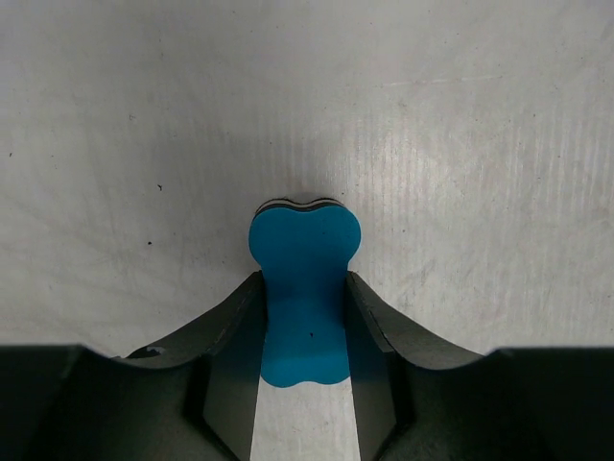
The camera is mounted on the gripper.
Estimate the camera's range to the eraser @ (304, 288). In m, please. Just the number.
0.14
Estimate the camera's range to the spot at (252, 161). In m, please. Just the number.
0.14
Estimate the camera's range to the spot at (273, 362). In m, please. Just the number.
0.15
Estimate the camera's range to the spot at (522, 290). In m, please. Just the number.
0.17
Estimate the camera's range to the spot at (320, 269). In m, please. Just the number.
0.14
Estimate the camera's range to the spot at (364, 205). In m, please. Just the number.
0.15
